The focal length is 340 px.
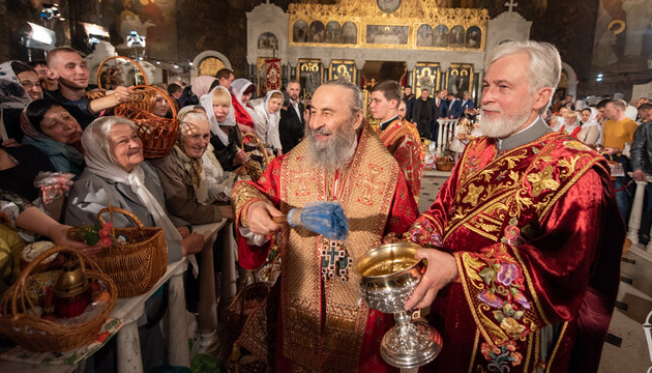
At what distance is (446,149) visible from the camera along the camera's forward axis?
1349cm

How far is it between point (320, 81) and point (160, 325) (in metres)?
17.0

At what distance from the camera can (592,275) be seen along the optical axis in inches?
55.9

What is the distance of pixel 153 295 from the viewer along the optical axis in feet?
7.80

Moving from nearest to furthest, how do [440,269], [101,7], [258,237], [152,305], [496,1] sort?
[440,269] → [258,237] → [152,305] → [101,7] → [496,1]

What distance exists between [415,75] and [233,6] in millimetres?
11650

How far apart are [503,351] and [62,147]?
10.3 feet

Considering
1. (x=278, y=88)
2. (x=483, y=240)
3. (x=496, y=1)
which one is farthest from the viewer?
(x=496, y=1)

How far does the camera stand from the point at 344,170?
83.1 inches

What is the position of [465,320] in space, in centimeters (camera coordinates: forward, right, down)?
(160, 67, 64)

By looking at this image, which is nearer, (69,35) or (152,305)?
(152,305)

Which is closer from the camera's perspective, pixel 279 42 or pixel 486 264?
pixel 486 264

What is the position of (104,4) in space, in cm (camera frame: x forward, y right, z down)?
(1746, -1124, -923)

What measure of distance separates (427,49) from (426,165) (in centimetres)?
824

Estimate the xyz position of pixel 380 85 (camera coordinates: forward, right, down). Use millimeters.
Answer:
(4286, 701, -1289)

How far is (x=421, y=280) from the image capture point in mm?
1160

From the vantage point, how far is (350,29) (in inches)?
696

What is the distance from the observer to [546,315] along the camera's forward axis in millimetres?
1167

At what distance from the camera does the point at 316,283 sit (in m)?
1.97

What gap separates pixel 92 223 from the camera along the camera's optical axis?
6.70 ft

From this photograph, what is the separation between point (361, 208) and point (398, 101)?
105 inches

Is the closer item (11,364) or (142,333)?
(11,364)

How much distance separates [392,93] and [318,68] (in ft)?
49.4
